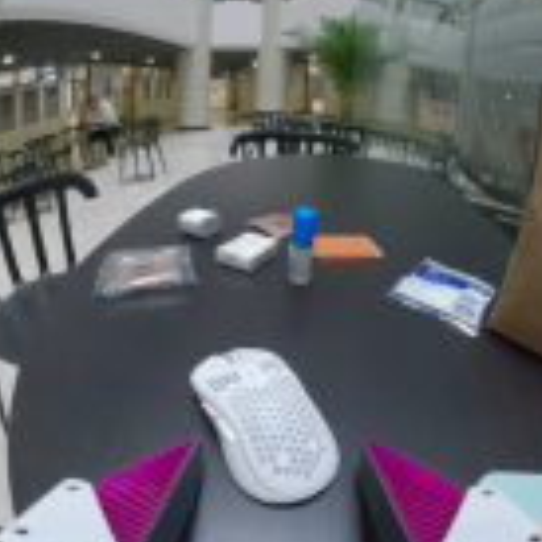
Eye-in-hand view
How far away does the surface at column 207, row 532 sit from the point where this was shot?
~14.2 centimeters

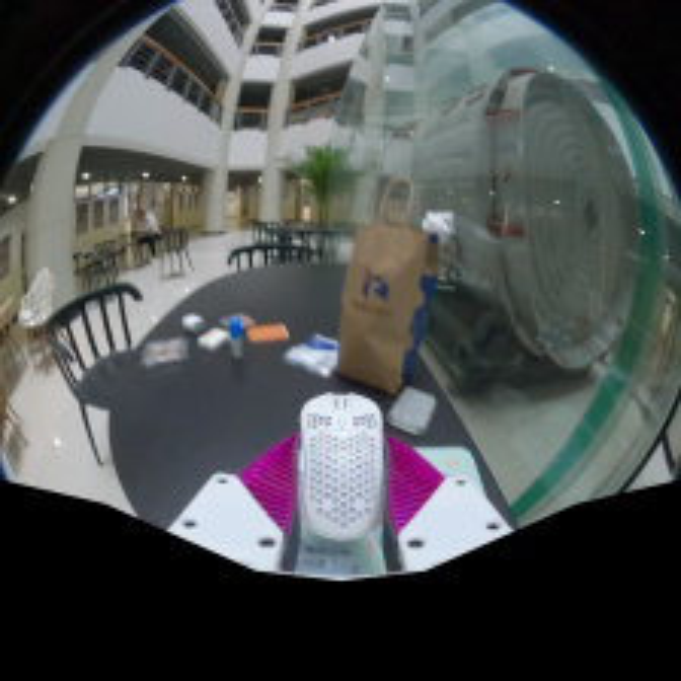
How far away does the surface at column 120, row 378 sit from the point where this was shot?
~40.3 centimeters

